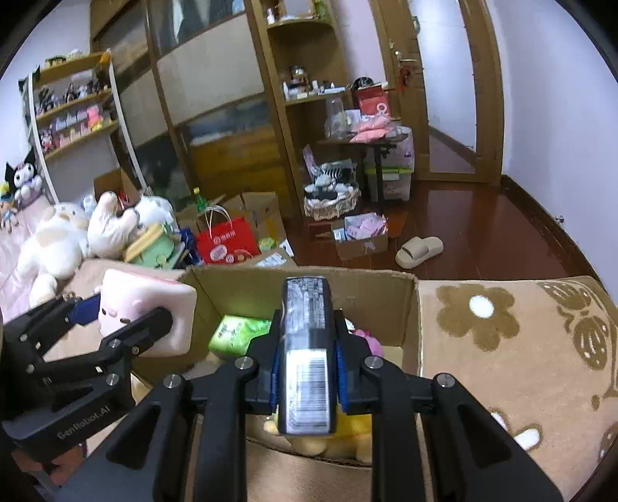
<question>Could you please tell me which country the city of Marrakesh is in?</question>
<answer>Morocco</answer>
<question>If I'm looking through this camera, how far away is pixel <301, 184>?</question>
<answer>about 123.3 centimetres</answer>
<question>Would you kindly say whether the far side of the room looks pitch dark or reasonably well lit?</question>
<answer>Reasonably well lit</answer>
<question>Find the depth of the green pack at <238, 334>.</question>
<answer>about 25.7 centimetres</answer>
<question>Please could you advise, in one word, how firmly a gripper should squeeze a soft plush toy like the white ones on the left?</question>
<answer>Gently</answer>
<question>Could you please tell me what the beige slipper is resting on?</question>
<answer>The dark, glossy floor</answer>
